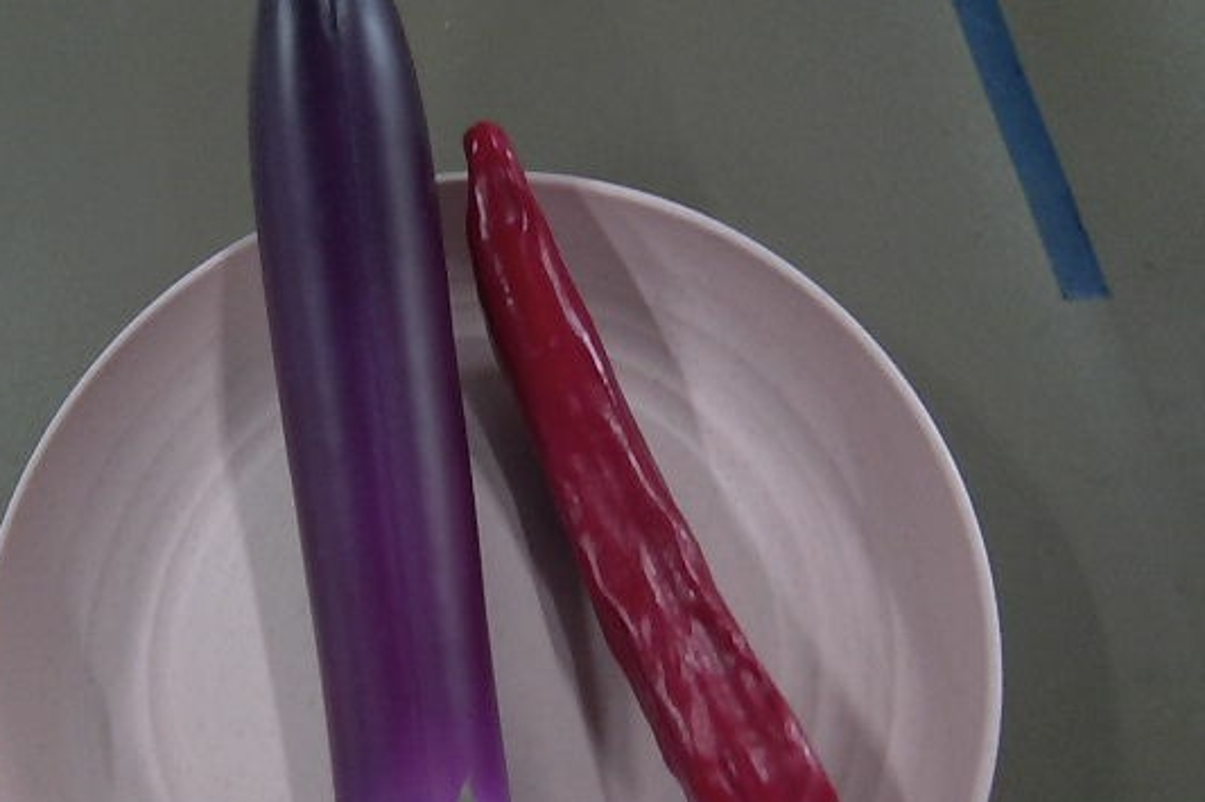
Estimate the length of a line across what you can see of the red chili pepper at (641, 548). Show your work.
Real size: about 2.4 cm
Edges: (584, 577), (687, 525)
Size in the image = sqrt((687 - 584)^2 + (577 - 525)^2) = 115 px
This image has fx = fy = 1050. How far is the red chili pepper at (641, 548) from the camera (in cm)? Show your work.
Depth = focal length * real size / size in the image = 1050 * 2.4 / 115 = 21.9 cm
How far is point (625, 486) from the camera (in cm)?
22.5
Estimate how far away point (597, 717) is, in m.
0.245
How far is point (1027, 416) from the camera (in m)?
0.245
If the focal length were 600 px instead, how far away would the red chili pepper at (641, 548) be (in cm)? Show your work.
Depth = focal length * real size / size in the image = 600 * 2.4 / 115 = 12.5 cm
